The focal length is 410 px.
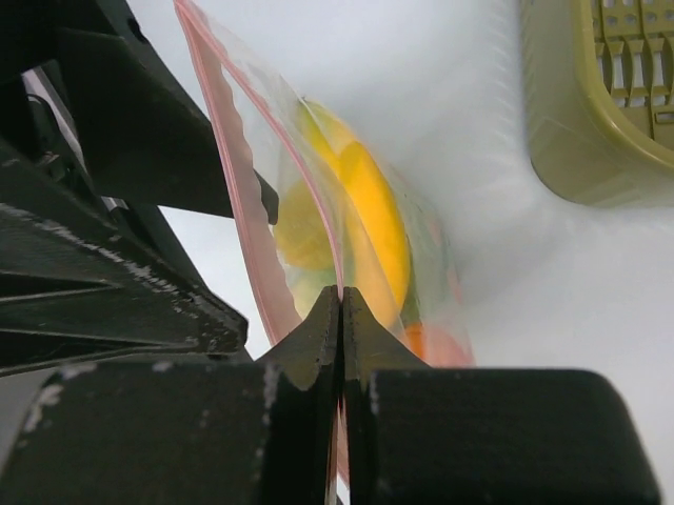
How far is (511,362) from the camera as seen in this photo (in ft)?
1.216

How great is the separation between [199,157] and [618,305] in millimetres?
350

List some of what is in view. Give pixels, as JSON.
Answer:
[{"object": "zip-top bag", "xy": [264, 180]}]

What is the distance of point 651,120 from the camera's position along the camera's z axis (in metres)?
0.353

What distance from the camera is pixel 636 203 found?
1.080 feet

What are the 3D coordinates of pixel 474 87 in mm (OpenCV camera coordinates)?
(107, -163, 394)

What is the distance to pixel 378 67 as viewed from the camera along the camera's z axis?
1.339 ft

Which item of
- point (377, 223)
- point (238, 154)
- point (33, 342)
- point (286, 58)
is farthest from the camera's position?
point (286, 58)

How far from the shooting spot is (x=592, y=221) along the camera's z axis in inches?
14.60

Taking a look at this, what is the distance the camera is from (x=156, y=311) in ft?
0.417

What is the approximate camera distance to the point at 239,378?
0.042m

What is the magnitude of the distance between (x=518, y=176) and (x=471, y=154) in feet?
0.151

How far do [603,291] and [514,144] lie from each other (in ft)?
0.487

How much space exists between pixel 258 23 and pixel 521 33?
0.257m

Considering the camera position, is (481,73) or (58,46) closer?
(58,46)

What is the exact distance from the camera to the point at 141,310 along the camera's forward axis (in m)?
0.126

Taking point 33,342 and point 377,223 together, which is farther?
point 377,223

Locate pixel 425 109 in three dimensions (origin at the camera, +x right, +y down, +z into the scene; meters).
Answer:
(0.064, -0.144, 0.398)
